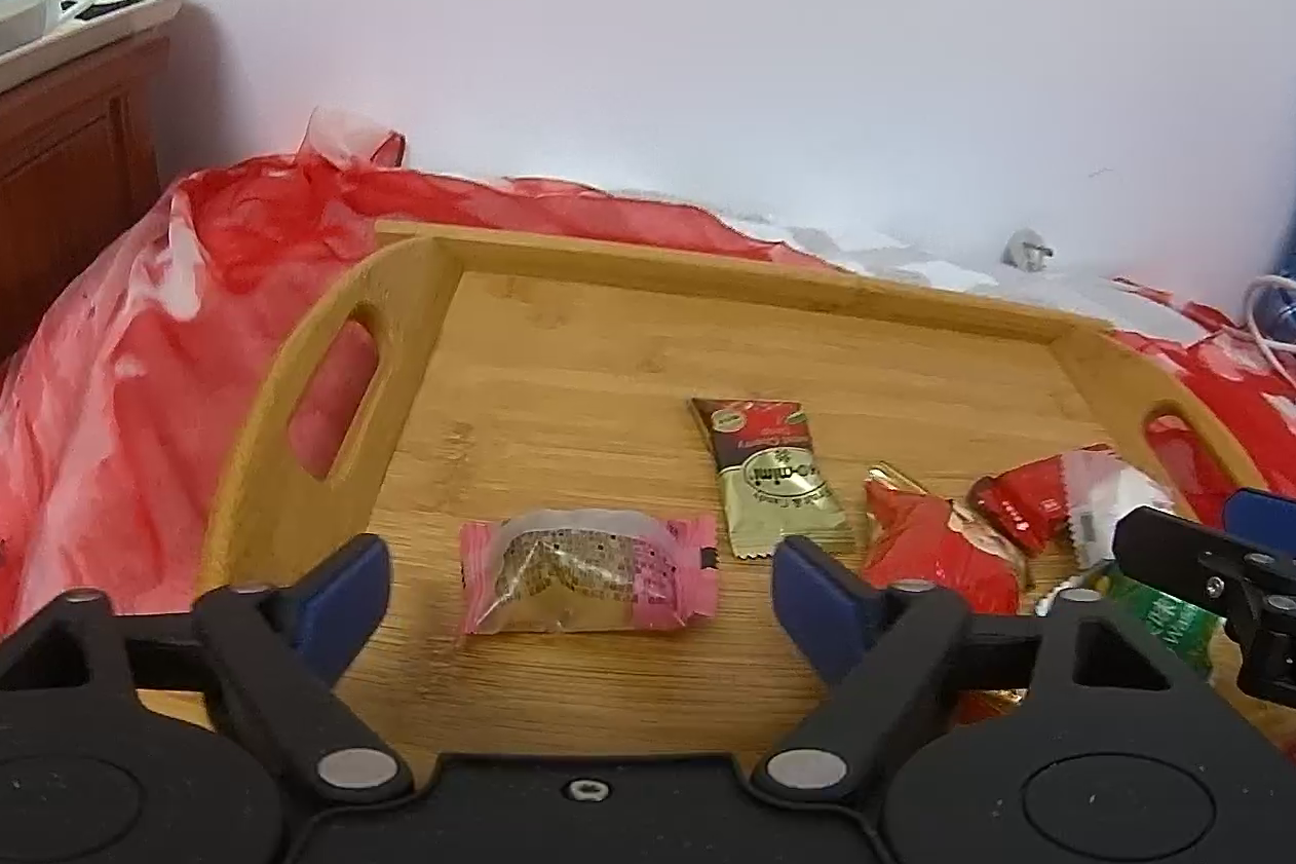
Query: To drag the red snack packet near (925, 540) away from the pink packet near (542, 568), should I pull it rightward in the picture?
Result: Yes.
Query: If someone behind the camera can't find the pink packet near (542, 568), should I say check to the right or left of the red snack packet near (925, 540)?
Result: Left.
